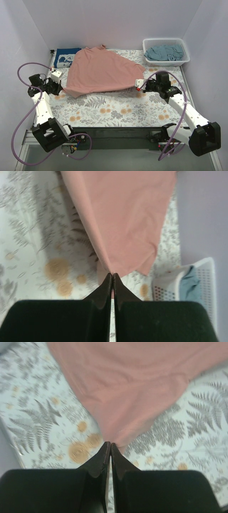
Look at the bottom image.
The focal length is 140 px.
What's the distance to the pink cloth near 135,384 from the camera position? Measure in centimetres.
around 28.1 cm
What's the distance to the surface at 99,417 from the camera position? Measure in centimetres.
around 28.1 cm
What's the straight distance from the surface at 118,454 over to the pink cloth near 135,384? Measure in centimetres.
around 20.8 cm
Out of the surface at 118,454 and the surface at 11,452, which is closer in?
the surface at 118,454
